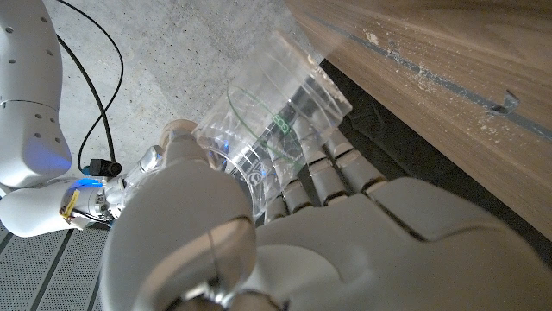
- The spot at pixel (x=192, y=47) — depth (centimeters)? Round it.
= 82
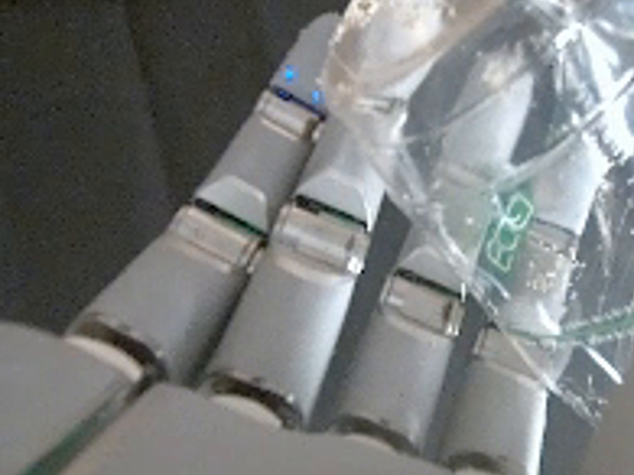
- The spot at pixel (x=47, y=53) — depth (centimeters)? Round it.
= 57
